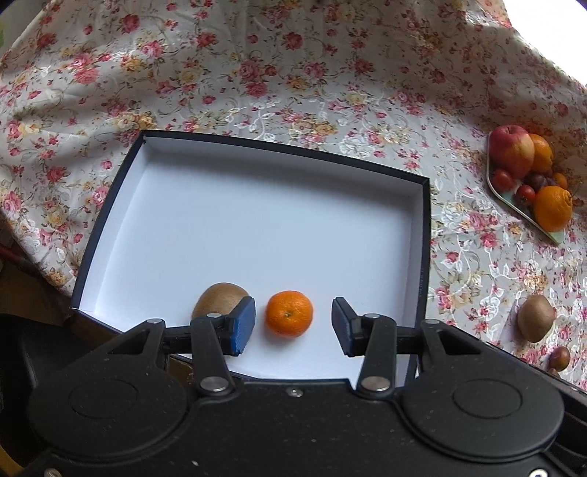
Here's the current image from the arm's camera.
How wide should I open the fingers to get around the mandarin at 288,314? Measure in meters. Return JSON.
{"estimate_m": 0.040}

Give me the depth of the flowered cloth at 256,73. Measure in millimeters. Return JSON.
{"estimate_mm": 324}

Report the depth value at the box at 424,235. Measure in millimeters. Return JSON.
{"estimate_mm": 237}

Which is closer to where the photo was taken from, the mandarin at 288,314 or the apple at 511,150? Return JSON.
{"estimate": "mandarin"}

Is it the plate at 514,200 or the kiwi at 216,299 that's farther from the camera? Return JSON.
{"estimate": "plate"}

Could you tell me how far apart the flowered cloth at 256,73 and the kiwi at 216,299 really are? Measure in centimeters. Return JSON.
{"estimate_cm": 29.8}

